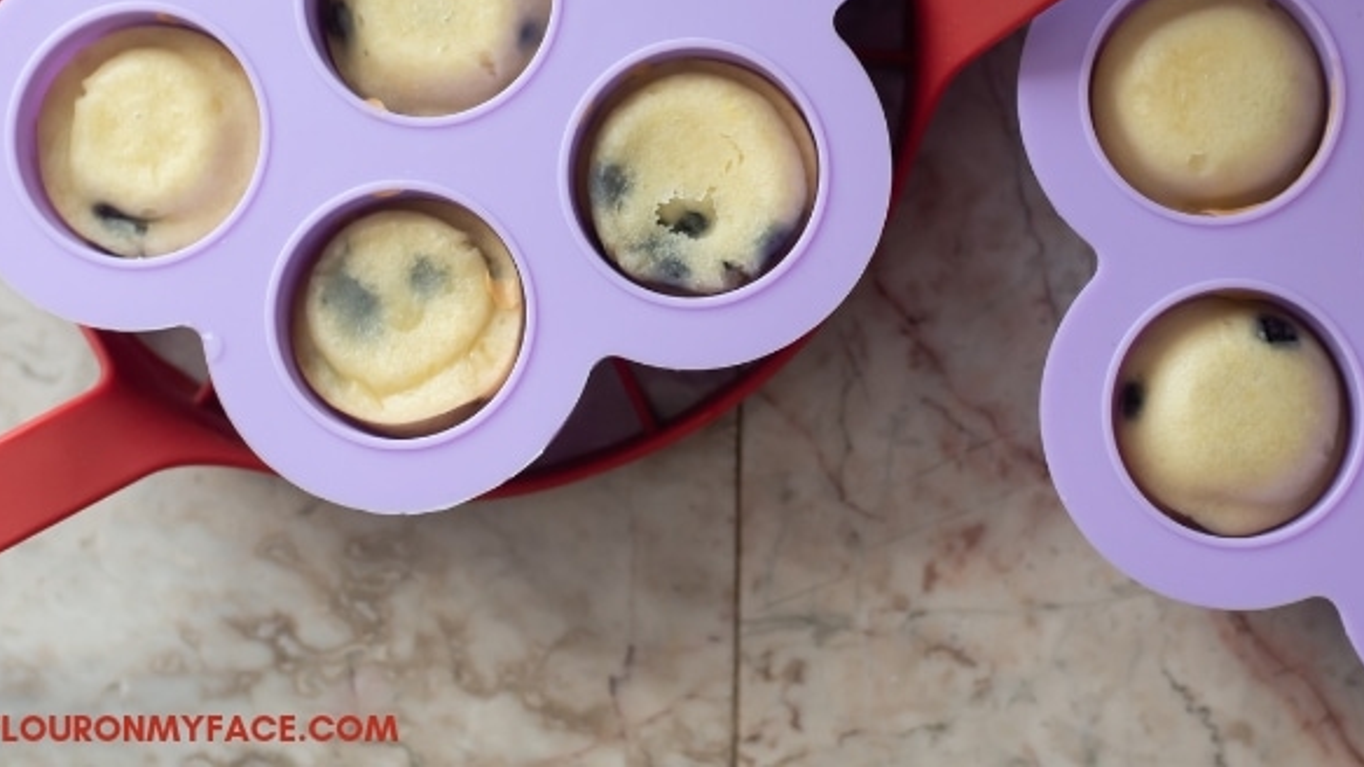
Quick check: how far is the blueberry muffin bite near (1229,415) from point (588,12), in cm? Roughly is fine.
15
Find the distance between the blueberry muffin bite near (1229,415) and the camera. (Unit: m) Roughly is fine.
0.50
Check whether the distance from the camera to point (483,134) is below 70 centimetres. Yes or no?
yes
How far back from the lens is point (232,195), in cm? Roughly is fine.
49
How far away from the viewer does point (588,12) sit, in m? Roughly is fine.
0.49
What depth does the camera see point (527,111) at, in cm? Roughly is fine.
49
